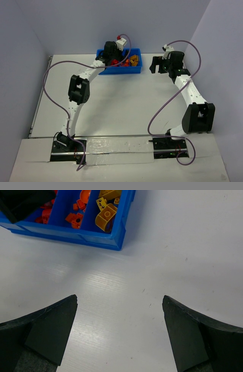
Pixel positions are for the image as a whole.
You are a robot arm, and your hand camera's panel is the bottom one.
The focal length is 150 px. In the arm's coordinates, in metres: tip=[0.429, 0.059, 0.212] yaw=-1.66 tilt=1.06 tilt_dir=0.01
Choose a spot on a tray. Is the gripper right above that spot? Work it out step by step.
Tray: at (76, 234)
Where the gripper would land: (138, 303)
Gap right in the picture ≈ -0.128 m
Gap up in the picture ≈ 0.147 m
Picture right, in the arm's axes = (cos(yaw), sin(yaw)) = (cos(-1.66), sin(-1.66)) = (-0.089, -0.996)
Picture up, in the arm's axes = (-sin(yaw), cos(yaw)) = (0.996, -0.089)
Move = gap right · picture right + gap up · picture up = -0.128 · (-0.089, -0.996) + 0.147 · (0.996, -0.089) = (0.158, 0.114) m
Goal = tip + move = (0.429, 0.059) + (0.158, 0.114) = (0.587, 0.173) m
Distance to move = √(0.158² + 0.114²) = 0.195 m
Lined up (within 0.02 m)? 0.195 ≥ 0.02, so no
